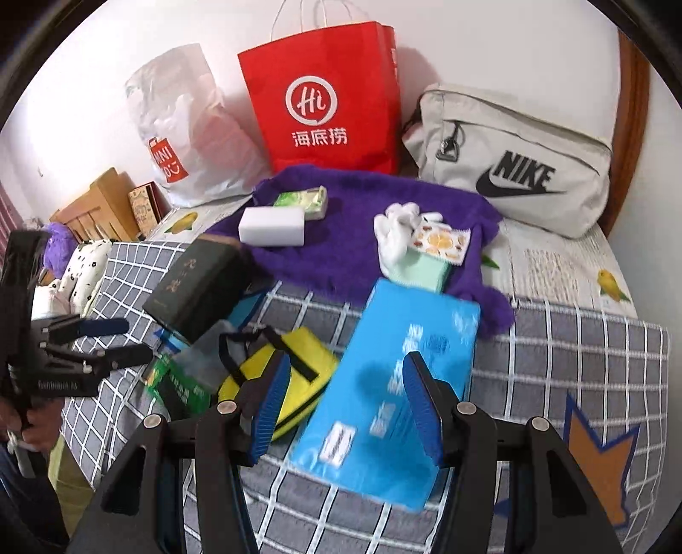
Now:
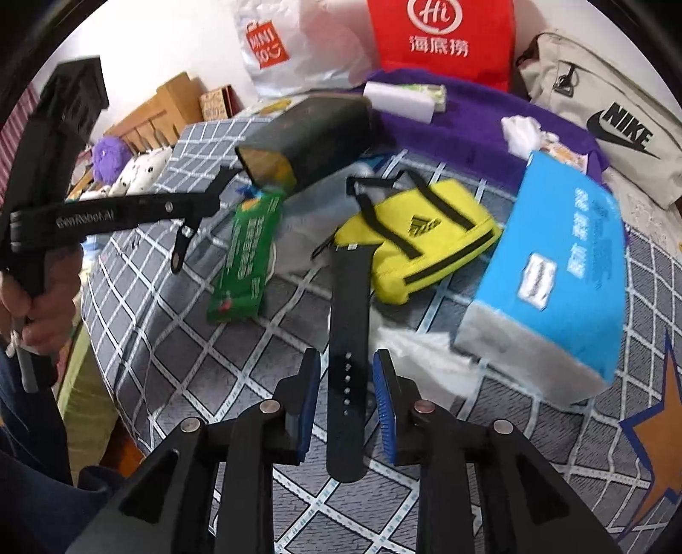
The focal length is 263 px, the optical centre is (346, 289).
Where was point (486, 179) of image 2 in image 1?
[349, 302]
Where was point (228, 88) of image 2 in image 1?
[152, 184]
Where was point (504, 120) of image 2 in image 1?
[376, 221]
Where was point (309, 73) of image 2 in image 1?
[206, 187]
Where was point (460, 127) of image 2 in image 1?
[336, 236]
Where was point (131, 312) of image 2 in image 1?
[100, 436]
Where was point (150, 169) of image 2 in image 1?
[94, 264]
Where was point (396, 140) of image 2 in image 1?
[271, 273]
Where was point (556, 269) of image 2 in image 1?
[354, 433]
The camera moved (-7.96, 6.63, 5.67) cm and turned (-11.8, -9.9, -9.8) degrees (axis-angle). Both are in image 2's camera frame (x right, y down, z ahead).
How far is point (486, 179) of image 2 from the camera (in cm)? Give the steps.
Match in image 1: (349, 302)
Lens distortion: too large to triangulate
Depth: about 20.3 cm
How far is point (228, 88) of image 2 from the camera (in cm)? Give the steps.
Match in image 1: (152, 184)
Lens distortion: too large to triangulate
Depth: about 59.8 cm
